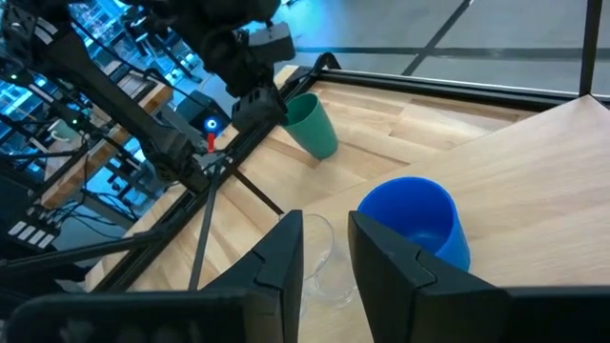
1. I'm curious how wide the dark green cup is. Use millimetres. Answer in JSON.
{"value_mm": 69}
2. How long do you think the dark green cup is? Use millimetres. Answer in JSON.
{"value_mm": 118}
3. I want to know how far the blue mug is from the camera. Use millimetres. Answer in JSON.
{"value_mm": 294}
